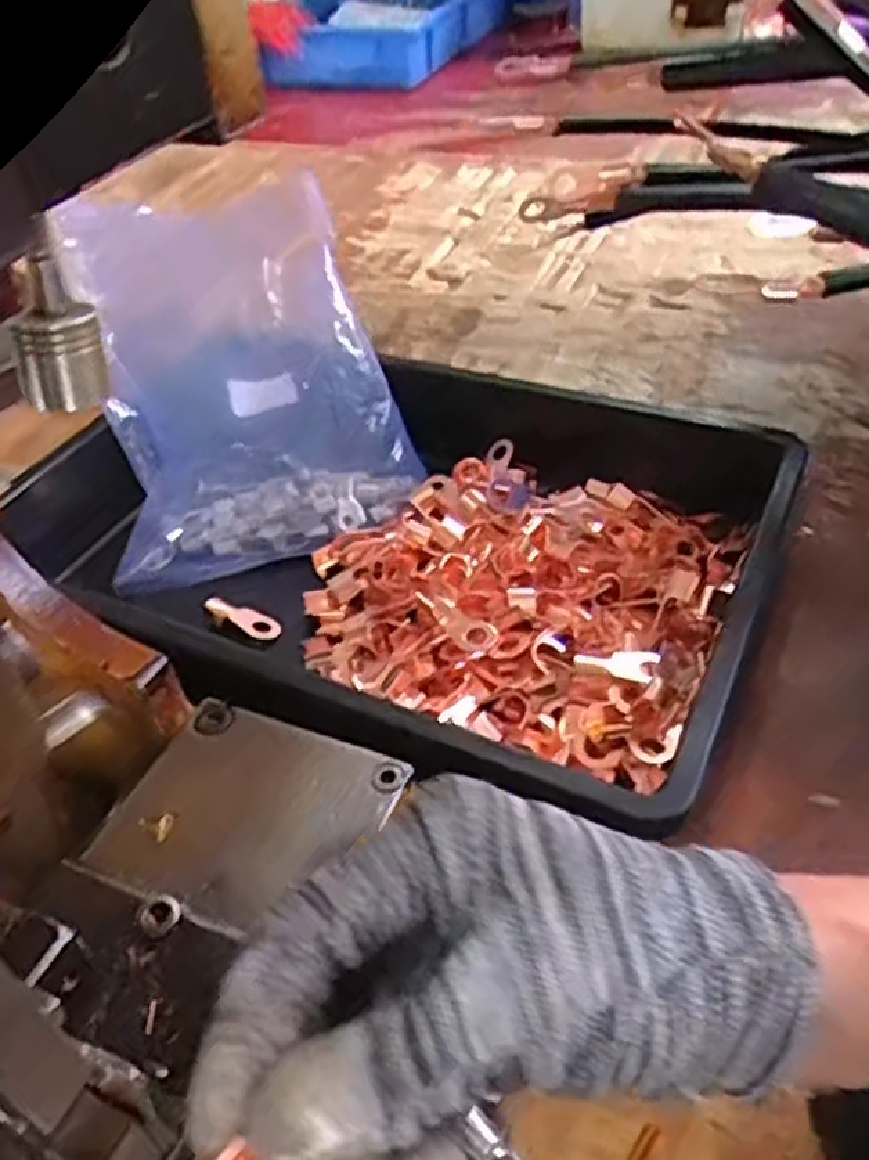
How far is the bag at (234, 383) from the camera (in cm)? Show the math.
Edges: (84, 196), (156, 592)
True size ≈ 22.9 cm
Size in pixels = √((156 - 84)² + (592 - 196)²) = 402 px
Focal length ≈ 910 px
Distance from the camera = focal length · true size / size in pixels = 910 · 22.9 / 402 = 51.8 cm
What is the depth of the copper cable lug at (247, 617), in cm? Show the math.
Edges: (203, 603), (280, 636)
True size ≈ 4.3 cm
Size in pixels = √((280 - 203)² + (636 - 603)²) = 84 px
Distance from the camera = focal length · true size / size in pixels = 910 · 4.3 / 84 = 46.6 cm
